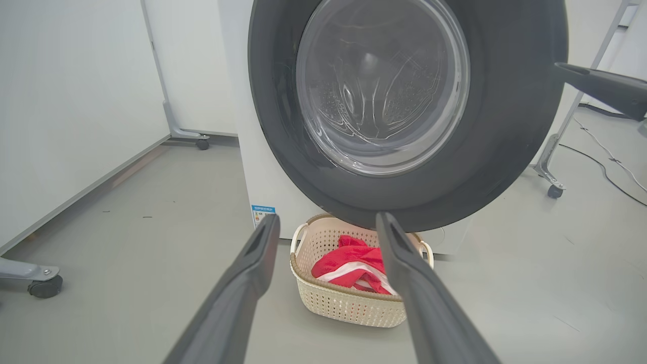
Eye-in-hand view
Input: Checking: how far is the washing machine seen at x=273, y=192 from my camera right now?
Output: 60.6 centimetres
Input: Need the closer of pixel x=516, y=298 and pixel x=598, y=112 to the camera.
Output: pixel x=516, y=298
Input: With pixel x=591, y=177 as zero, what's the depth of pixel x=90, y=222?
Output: -39.2 centimetres
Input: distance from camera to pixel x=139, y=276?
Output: 58.9 centimetres
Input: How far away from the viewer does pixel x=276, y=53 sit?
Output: 43.8 centimetres
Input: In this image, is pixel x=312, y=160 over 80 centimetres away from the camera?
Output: no
